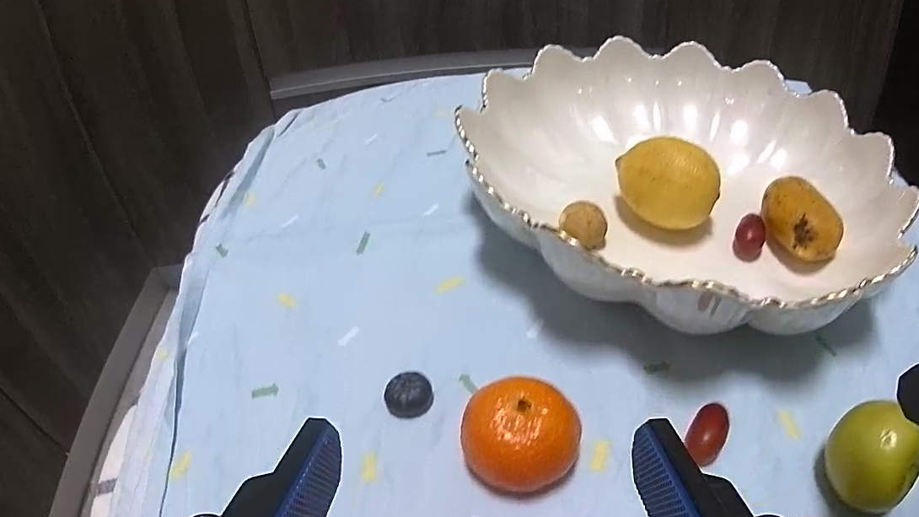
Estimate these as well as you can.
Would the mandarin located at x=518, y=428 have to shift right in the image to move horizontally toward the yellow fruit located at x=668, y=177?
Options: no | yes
yes
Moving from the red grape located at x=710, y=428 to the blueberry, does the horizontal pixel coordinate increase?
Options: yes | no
no
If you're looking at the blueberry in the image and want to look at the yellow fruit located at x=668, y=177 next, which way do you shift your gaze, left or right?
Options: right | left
right
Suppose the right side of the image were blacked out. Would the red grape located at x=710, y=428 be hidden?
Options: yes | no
yes
